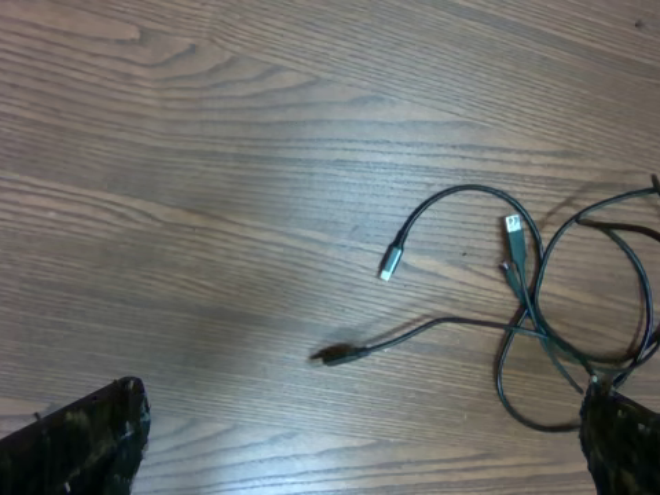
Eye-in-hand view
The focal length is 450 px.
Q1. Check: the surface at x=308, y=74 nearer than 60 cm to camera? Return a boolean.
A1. true

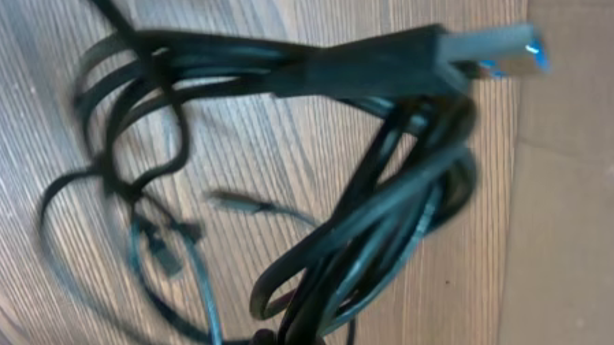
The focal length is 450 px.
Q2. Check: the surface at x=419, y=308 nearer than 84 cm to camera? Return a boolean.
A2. true

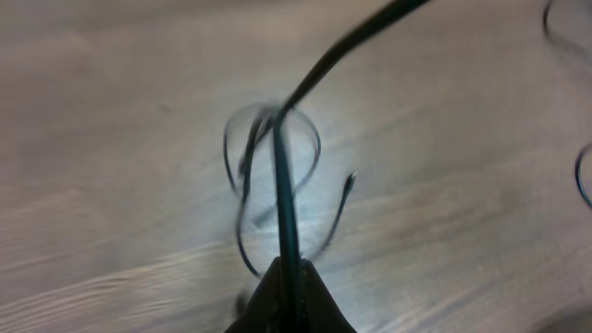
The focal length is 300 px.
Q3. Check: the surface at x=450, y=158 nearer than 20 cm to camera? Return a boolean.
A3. false

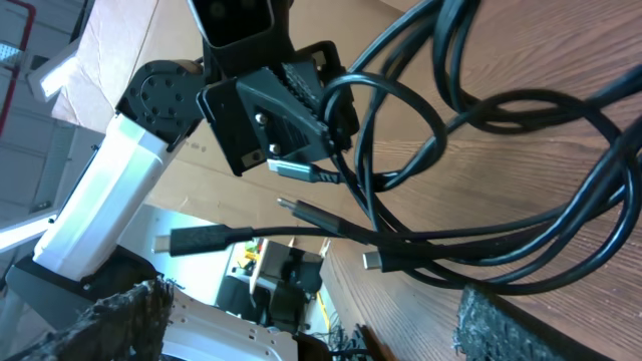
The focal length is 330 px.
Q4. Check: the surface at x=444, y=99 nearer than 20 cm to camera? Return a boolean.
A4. true

